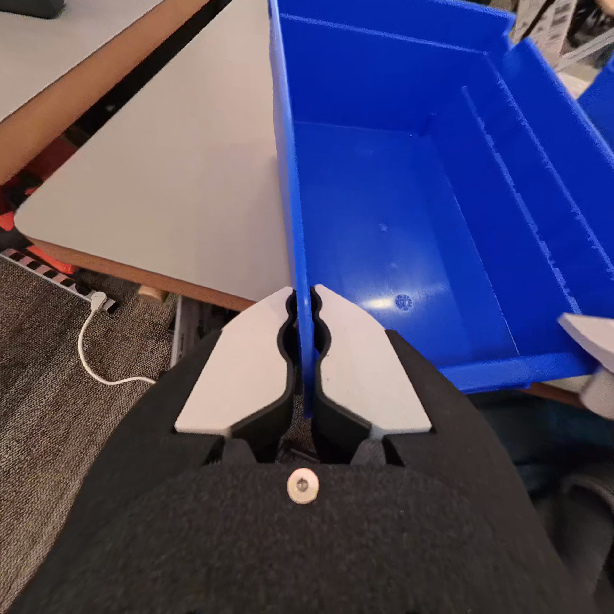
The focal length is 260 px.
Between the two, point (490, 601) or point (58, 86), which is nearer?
point (490, 601)

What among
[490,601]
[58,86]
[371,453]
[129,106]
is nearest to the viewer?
[490,601]

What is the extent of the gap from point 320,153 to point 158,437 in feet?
0.91

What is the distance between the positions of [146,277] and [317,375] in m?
0.19

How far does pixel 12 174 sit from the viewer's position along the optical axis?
21.5cm

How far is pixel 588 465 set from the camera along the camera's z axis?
278mm

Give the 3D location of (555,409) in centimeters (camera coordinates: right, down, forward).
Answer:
(30.2, 12.4, 31.2)

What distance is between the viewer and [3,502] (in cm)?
64.1

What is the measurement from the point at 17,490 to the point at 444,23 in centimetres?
118.7

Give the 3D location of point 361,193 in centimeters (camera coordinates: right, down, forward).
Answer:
(5.3, -11.0, 25.2)

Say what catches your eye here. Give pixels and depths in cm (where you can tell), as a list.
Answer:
- large empty blue bin (415, 199): 26.0 cm
- pale grey table (159, 172): 23.9 cm
- white cable (81, 352)

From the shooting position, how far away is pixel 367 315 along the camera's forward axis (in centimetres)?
10.3

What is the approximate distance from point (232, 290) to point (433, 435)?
172mm

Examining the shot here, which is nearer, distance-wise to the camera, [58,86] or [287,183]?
[287,183]

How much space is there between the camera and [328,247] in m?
0.22

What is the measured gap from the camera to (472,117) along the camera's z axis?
244 mm

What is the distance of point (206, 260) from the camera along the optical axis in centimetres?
21.0

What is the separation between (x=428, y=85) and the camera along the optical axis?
0.824 feet
